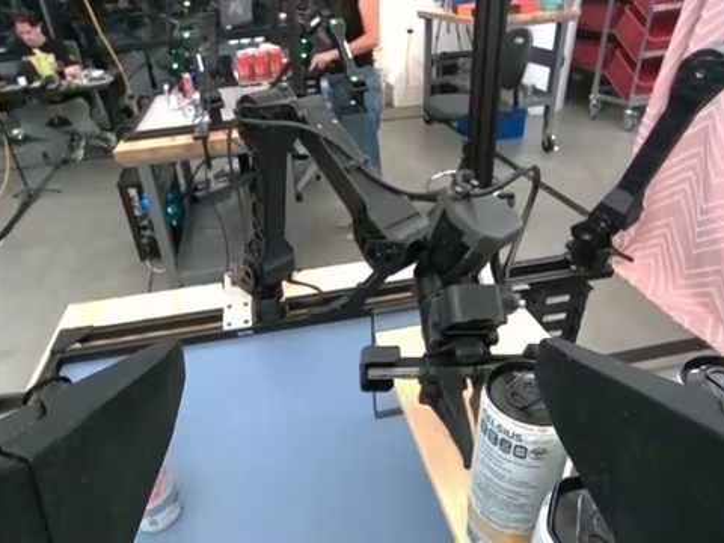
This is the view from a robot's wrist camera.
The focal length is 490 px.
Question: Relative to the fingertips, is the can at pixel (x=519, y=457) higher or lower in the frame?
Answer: The can at pixel (x=519, y=457) is lower in the frame.

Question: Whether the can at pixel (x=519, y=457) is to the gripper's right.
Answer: Yes.

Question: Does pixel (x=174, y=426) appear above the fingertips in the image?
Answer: No.

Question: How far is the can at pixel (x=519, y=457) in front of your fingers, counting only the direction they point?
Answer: 13.0 centimeters ahead.

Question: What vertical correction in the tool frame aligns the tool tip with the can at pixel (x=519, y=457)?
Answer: Go 13.8 centimeters down.

